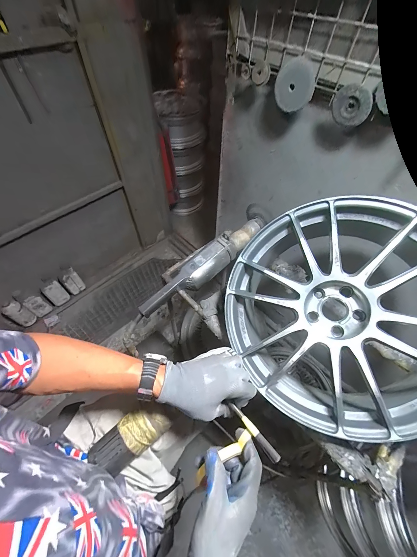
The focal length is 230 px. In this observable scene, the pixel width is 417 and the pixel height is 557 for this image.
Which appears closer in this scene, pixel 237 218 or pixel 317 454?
pixel 317 454

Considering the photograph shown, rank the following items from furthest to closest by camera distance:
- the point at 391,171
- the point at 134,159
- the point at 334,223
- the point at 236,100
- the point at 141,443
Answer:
1. the point at 134,159
2. the point at 236,100
3. the point at 391,171
4. the point at 334,223
5. the point at 141,443

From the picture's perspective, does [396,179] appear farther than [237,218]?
No

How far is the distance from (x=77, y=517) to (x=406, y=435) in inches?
21.18

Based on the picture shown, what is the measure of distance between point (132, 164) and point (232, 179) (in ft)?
2.006

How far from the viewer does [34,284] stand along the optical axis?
4.379 ft

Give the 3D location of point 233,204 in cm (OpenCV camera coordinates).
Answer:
(11.6, -34.2, 107.1)

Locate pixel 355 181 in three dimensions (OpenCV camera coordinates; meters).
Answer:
(0.439, -0.290, 0.690)

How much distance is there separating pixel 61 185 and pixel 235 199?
83.9cm

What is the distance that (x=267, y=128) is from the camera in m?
0.782

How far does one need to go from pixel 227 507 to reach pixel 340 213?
0.594 m

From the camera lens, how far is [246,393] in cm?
36.4

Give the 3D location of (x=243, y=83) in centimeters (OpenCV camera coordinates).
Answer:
(11.0, -60.9, 71.9)

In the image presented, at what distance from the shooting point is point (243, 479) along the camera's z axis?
0.327 metres

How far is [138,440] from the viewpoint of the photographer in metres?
0.374

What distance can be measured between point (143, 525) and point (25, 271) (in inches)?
53.74

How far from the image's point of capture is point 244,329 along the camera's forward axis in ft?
2.039

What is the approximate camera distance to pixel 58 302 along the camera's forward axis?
4.442 ft

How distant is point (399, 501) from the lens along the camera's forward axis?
26.28 inches

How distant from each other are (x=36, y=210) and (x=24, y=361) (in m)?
1.031

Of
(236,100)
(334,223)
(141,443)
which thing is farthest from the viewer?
(236,100)

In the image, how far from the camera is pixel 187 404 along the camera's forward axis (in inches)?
13.48

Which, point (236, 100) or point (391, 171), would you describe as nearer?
point (391, 171)
